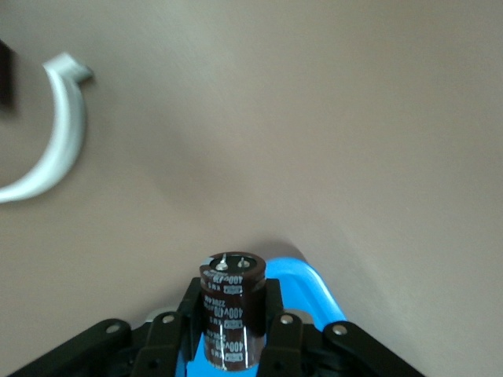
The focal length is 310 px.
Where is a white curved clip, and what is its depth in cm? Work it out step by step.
Position in the image: (65, 71)
Edge pixels: (30, 197), (77, 62)
Apparent span = sqrt((77 - 30)**2 + (197 - 62)**2) = 143 px
Actual span ~ 13.4 cm
Distance from the camera = focal length * actual span / apparent span = 310 * 13.4 / 143 = 29.0 cm
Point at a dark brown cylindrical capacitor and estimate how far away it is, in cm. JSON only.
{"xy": [233, 276], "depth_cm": 12.6}
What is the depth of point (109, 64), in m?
0.290
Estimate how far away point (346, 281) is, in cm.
30.0
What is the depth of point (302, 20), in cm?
28.4
